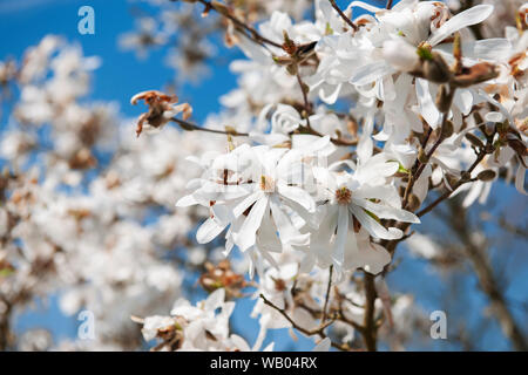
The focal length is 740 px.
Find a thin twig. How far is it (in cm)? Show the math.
Location: (304, 329)
Edges: (261, 297), (349, 348)
Size in pixels = √((349 - 261)² + (348 - 297)²) = 102 px
Real size ≈ 7.8 cm
Distance from the camera = focal length · real size / size in pixels = 740 · 7.8 / 102 = 56.6 cm
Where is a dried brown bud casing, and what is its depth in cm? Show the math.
Location: (476, 74)
Edges: (453, 82), (496, 68)
Size in pixels = √((496 - 453)² + (82 - 68)²) = 45 px
Real size ≈ 2.4 cm
Distance from the camera = focal length · real size / size in pixels = 740 · 2.4 / 45 = 39.5 cm
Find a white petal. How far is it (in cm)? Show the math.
Location: (387, 211)
Edges: (352, 200), (419, 220)
Size in pixels = √((419 - 352)² + (220 - 200)²) = 70 px
Real size ≈ 4.4 cm
Distance from the camera = focal length · real size / size in pixels = 740 · 4.4 / 70 = 46.5 cm
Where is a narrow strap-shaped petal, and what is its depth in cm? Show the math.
Location: (461, 22)
Edges: (430, 40), (492, 6)
Size in pixels = √((492 - 430)² + (40 - 6)²) = 71 px
Real size ≈ 4.4 cm
Distance from the camera = focal length · real size / size in pixels = 740 · 4.4 / 71 = 45.9 cm
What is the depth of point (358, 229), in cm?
48.1
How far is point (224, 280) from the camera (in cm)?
64.2
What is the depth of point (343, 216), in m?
0.472
